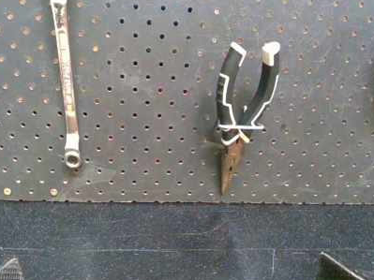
The side of the gripper that the wrench near column 65, row 77 is on is the left.
Pointing the TCP at the wrench near column 65, row 77 means moving it in the image up.
